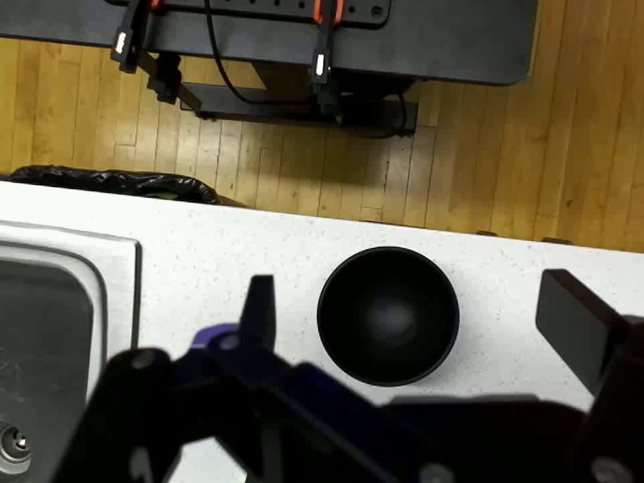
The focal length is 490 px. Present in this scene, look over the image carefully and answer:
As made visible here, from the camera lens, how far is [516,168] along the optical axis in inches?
53.77

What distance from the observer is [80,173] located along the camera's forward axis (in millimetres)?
873

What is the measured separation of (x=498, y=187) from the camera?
137.3 cm

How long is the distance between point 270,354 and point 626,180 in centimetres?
150.7

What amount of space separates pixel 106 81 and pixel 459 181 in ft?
3.403

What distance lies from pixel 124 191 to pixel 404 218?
781mm

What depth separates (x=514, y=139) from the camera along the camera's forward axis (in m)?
1.359

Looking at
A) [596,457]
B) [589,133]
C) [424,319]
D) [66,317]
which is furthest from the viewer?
[589,133]

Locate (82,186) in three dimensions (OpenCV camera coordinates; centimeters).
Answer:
(-42.3, -9.8, 86.2)

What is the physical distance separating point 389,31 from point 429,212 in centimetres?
91.5

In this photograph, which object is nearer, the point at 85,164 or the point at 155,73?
the point at 155,73

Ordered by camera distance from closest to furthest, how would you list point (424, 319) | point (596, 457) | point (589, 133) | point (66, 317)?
point (596, 457) → point (424, 319) → point (66, 317) → point (589, 133)

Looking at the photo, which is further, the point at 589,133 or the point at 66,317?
the point at 589,133

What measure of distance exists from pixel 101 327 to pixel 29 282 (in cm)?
20.5

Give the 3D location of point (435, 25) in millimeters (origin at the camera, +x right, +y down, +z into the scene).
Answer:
(117, -223, 510)

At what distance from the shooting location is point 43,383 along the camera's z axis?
65.5 centimetres

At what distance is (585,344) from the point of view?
0.133m

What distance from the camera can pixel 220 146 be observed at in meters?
1.387

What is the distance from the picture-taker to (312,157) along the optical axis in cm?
138.3

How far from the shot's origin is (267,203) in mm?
1394

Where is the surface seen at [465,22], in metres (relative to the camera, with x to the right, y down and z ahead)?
(0.147, -0.226, 0.510)

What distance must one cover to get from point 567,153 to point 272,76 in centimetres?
88.2

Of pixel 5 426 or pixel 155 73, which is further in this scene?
pixel 5 426
